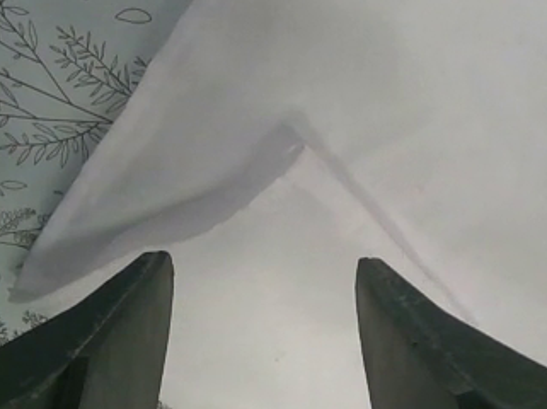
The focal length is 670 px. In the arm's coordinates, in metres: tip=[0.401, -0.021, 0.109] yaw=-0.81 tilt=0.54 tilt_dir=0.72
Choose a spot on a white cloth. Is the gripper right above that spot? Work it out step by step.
White cloth: pixel (532, 4)
Where the gripper would land: (259, 161)
Gap right in the image: about 0.088 m
Gap up in the image: about 0.052 m
Image right, in the arm's axes = (cos(yaw), sin(yaw)) = (cos(-0.81), sin(-0.81)) = (0.689, -0.724)
Image up, in the arm's axes = (-sin(yaw), cos(yaw)) = (0.724, 0.689)
Move = gap right * image right + gap up * image up = 0.088 * (0.689, -0.724) + 0.052 * (0.724, 0.689) = (0.098, -0.028) m
Goal = tip + move = (0.401, -0.021) + (0.098, -0.028) = (0.499, -0.049) m
Length of the move = sqrt(0.098^2 + (-0.028)^2) = 0.102 m
Lined up (within 0.02 m)? 0.102 >= 0.02, so no
